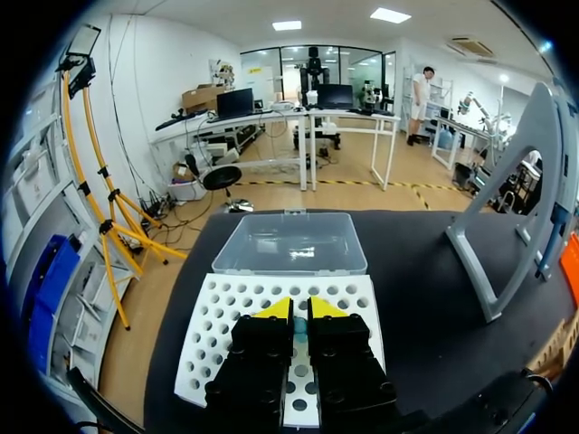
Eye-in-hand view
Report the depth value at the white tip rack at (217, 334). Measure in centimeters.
About 10.2 cm
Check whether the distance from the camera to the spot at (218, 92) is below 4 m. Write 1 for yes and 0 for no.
1
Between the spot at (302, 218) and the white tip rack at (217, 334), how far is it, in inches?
About 6.3 in
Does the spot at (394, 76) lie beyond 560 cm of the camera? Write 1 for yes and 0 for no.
0
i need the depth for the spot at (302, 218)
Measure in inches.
About 9.1 in
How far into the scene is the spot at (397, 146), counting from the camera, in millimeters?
About 2885 mm
